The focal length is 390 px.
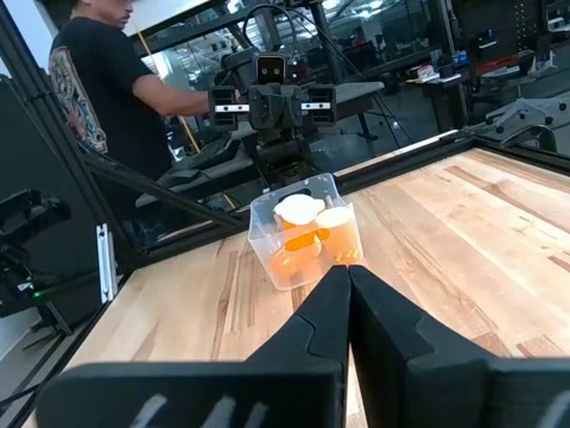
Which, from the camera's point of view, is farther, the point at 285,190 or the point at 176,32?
the point at 176,32

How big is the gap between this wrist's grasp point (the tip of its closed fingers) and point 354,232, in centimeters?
37.9

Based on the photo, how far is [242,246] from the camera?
0.702 meters

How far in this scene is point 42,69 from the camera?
0.688 meters

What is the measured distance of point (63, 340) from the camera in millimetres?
2702

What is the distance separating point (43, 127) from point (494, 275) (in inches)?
29.07

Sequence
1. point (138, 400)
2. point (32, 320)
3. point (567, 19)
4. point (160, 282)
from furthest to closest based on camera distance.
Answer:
point (32, 320) > point (567, 19) > point (160, 282) > point (138, 400)

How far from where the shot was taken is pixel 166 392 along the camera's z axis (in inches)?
1.42

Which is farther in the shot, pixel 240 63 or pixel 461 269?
pixel 240 63

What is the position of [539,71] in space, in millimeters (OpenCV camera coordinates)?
(2315, -1292, 3294)

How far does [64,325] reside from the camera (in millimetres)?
2718

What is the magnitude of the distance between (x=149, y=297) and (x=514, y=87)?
4.398 m

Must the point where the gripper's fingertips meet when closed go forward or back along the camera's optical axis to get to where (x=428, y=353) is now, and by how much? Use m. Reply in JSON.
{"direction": "back", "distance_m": 0.051}

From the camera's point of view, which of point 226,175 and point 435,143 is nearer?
point 435,143

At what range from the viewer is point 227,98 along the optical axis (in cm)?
55.6

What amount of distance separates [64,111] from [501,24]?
235.1 centimetres

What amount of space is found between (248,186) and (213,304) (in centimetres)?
66.3

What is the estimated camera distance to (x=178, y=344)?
47.8 centimetres

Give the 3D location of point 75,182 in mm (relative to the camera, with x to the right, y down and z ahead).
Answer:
(-381, -58, 731)

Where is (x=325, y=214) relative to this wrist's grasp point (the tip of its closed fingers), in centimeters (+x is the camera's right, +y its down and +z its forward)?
(3.4, -1.8, 38.2)

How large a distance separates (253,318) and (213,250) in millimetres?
297

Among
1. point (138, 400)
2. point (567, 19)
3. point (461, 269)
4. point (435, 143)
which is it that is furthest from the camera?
point (567, 19)

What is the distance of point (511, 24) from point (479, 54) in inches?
9.27

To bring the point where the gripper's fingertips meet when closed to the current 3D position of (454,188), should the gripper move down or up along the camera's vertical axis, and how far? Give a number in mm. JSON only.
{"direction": "up", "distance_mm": 60}

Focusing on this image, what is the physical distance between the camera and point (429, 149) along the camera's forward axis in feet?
2.613

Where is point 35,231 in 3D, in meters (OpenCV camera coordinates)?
(-0.502, 0.035, 0.811)

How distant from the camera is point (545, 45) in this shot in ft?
7.044
